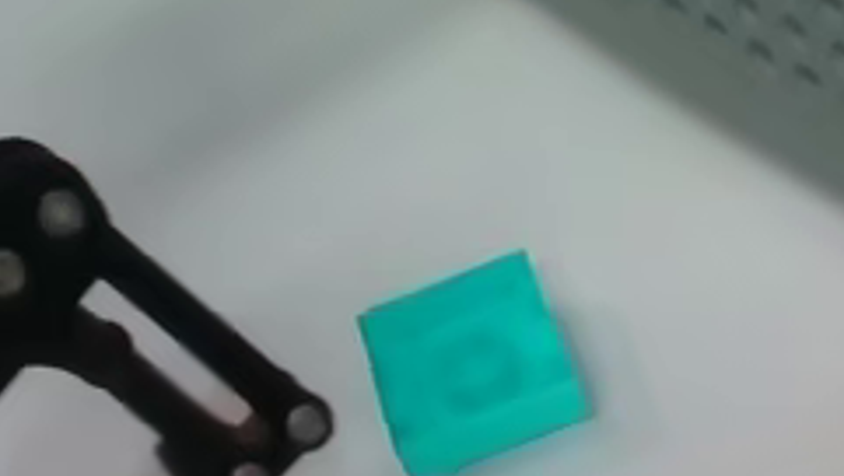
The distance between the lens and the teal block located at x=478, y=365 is 34.4cm.
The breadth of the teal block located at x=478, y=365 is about 3.3cm.
